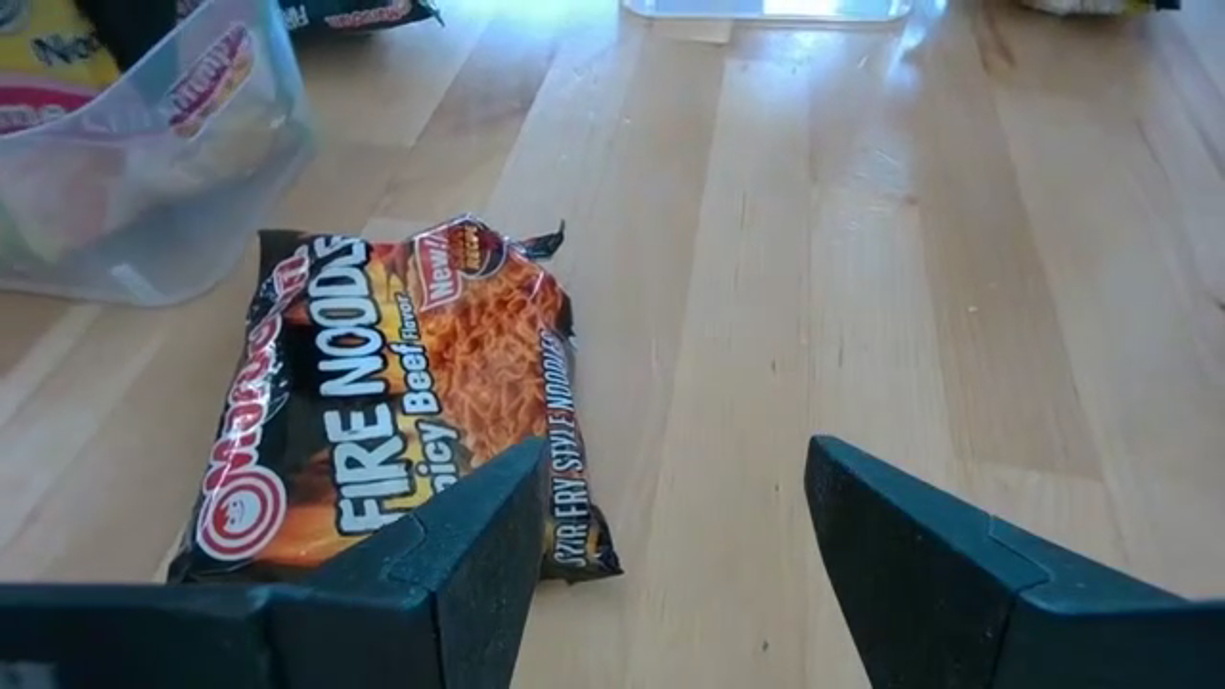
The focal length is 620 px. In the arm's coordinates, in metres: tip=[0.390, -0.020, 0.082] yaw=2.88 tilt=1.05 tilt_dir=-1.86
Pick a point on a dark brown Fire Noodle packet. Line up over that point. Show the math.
Dark brown Fire Noodle packet: pixel (383, 441)
Spot straight below the gripper: (645, 612)
Offset right in the picture ≈ -0.072 m
Offset up in the picture ≈ 0.033 m
Picture right, in the arm's axes = (cos(yaw), sin(yaw)) = (cos(2.88), sin(2.88)) = (-0.966, 0.259)
Picture up, in the arm's axes = (-sin(yaw), cos(yaw)) = (-0.259, -0.966)
Move = offset right * picture right + offset up * picture up = -0.072 * (-0.966, 0.259) + 0.033 * (-0.259, -0.966) = (0.061, -0.051) m
Goal = tip + move = (0.390, -0.020) + (0.061, -0.051) = (0.451, -0.071) m
Distance to move = sqrt(0.061^2 + (-0.051)^2) = 0.080 m
Lined up before moving (within 0.02 m)? 0.080 >= 0.02, so no
